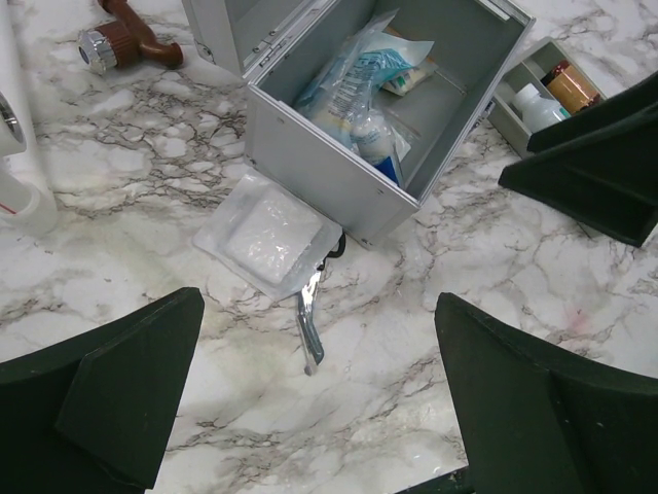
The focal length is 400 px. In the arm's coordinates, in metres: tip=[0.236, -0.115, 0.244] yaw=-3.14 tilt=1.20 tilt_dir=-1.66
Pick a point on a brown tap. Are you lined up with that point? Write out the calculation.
Brown tap: at (119, 43)
Spot straight below the gripper: (265, 348)
Offset right in the image ≈ -0.155 m
Offset up in the image ≈ 0.273 m
Image right, in the arm's axes = (cos(yaw), sin(yaw)) = (cos(-3.14), sin(-3.14)) = (-1.000, -0.002)
Image up, in the arm's axes = (-sin(yaw), cos(yaw)) = (0.002, -1.000)
Move = offset right × image right + offset up × image up = -0.155 × (-1.000, -0.002) + 0.273 × (0.002, -1.000) = (0.156, -0.273) m
Goal = tip + move = (0.236, -0.115) + (0.156, -0.273) = (0.392, -0.388) m
Length of the move = √(0.156² + (-0.273)²) = 0.314 m
Lined up (within 0.02 m)? 0.314 ≥ 0.02, so no
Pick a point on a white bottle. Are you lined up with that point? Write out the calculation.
White bottle: at (540, 112)
Spot straight below the gripper: (265, 348)
Offset right in the image ≈ 0.298 m
Offset up in the image ≈ 0.271 m
Image right, in the arm's axes = (cos(yaw), sin(yaw)) = (cos(-3.14), sin(-3.14)) = (-1.000, -0.002)
Image up, in the arm's axes = (-sin(yaw), cos(yaw)) = (0.002, -1.000)
Move = offset right × image right + offset up × image up = 0.298 × (-1.000, -0.002) + 0.271 × (0.002, -1.000) = (-0.297, -0.272) m
Goal = tip + move = (0.236, -0.115) + (-0.297, -0.272) = (-0.061, -0.387) m
Length of the move = √((-0.297)² + (-0.272)²) = 0.403 m
Lined up (within 0.02 m)? 0.403 ≥ 0.02, so no
